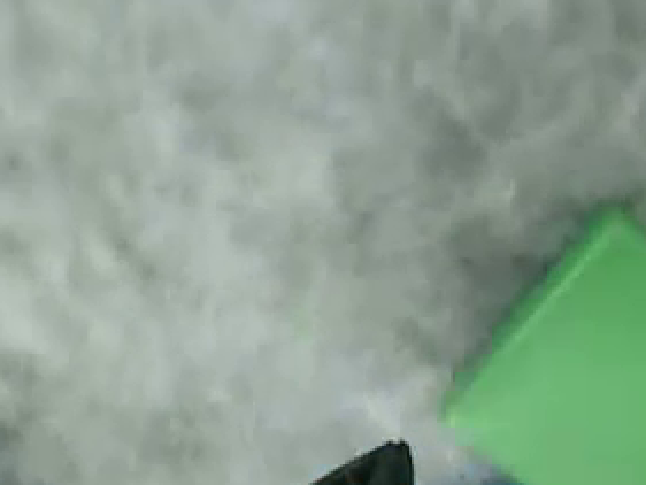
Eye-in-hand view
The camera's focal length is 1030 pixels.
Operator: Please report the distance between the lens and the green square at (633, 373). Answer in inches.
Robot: 4.9 inches
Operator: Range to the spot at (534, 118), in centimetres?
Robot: 12.3 centimetres
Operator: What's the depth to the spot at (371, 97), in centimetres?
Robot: 12.6 centimetres
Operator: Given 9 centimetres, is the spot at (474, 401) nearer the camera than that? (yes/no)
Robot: no
